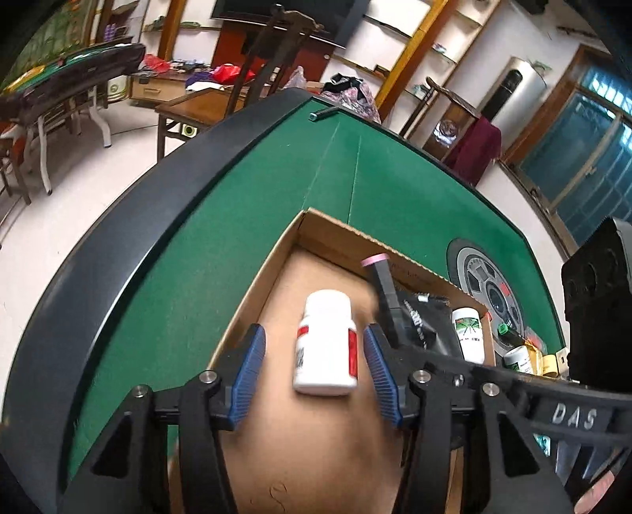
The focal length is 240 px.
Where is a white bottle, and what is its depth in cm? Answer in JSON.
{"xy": [326, 366], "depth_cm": 11.2}
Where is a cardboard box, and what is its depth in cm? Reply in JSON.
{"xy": [301, 454], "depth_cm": 10.5}
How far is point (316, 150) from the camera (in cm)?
31.0
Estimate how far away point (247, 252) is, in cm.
17.5
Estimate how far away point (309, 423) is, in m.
0.118
